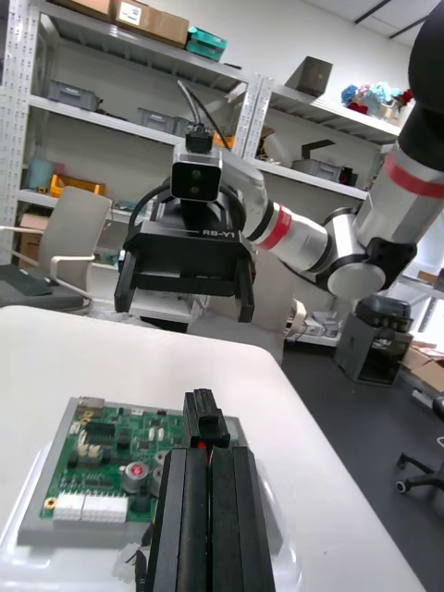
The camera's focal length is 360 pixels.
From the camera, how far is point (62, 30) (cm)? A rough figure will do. Roughly 221 centimetres.
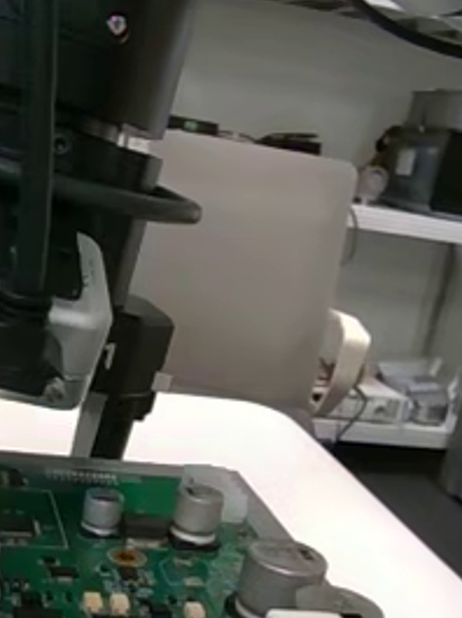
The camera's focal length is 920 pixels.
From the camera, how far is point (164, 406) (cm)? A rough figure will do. Roughly 87 centimetres.
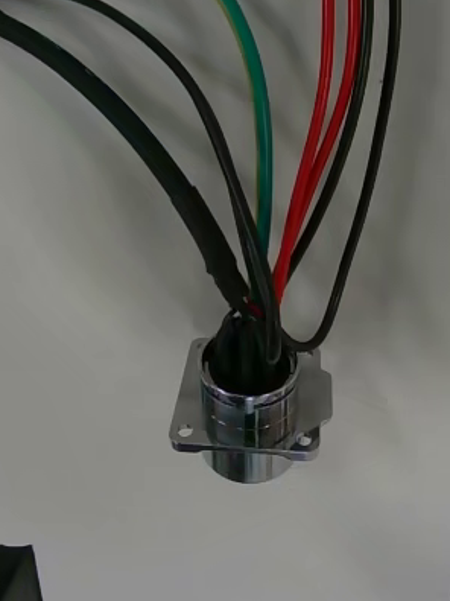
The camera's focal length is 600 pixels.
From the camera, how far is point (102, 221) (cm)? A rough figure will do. Roughly 14 centimetres.
